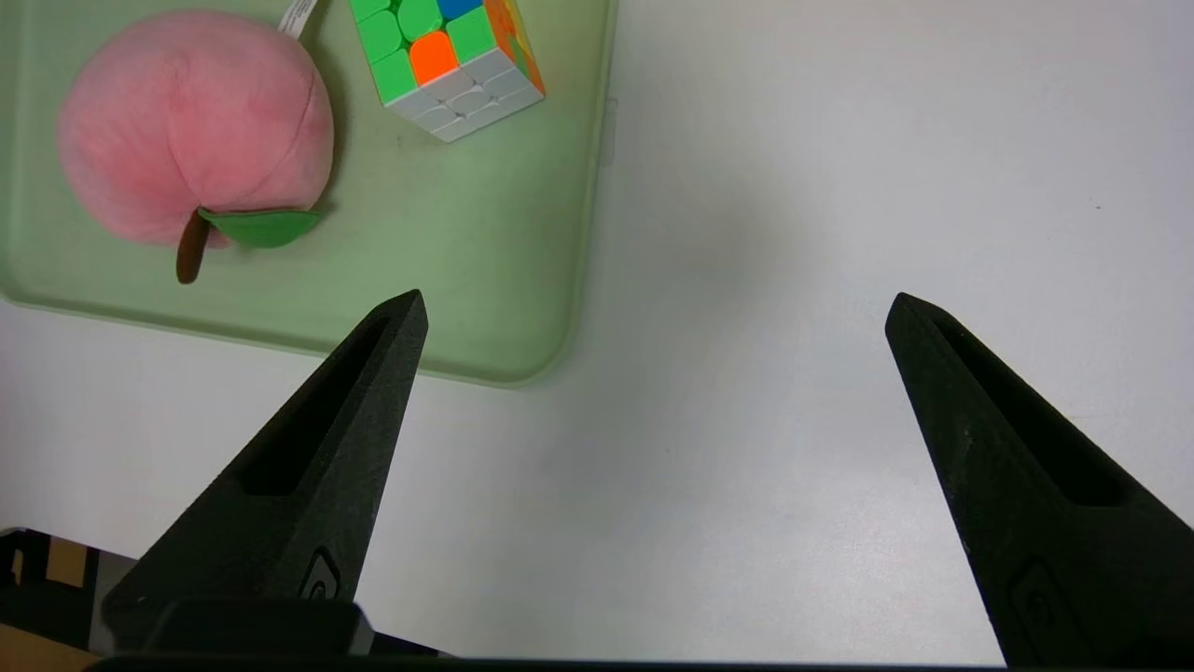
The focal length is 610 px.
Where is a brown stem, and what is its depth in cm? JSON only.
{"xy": [192, 244], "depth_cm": 27.7}
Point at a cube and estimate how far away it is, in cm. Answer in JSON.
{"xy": [450, 59], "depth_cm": 24.0}
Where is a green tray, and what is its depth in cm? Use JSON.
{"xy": [458, 217], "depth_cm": 30.2}
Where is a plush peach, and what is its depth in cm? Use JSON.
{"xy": [197, 110], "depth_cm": 24.6}
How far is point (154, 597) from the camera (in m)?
0.060
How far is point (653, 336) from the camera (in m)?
0.280
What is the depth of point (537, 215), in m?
0.292
